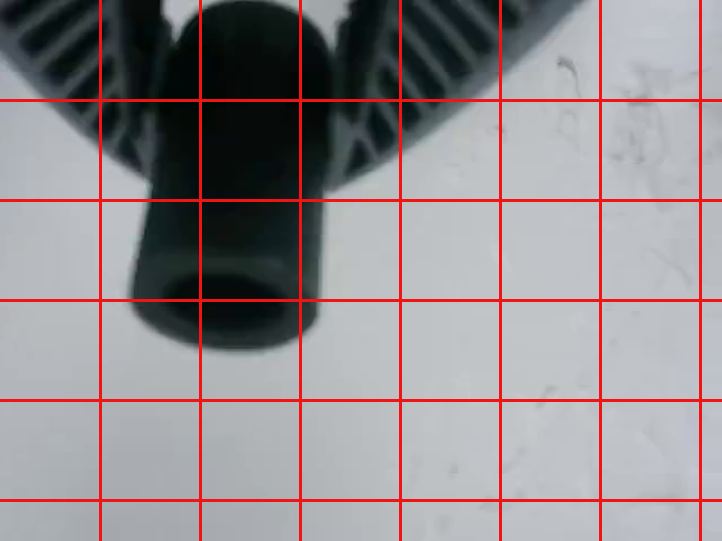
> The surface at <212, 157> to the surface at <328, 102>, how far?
1.9cm
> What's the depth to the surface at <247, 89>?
6.4cm
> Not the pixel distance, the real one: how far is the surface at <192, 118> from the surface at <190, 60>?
0.9cm
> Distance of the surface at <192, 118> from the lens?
6.3cm
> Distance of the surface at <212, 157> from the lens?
6.1cm
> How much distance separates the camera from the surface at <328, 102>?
7.0cm
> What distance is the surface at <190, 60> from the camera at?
6.6cm
